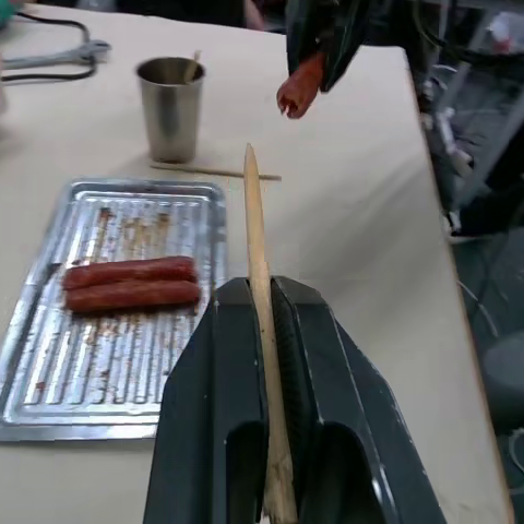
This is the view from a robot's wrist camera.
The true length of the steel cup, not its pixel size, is 9.8 centimeters.
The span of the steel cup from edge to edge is 5.2 centimeters.
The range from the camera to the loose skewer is 41.3 centimeters.
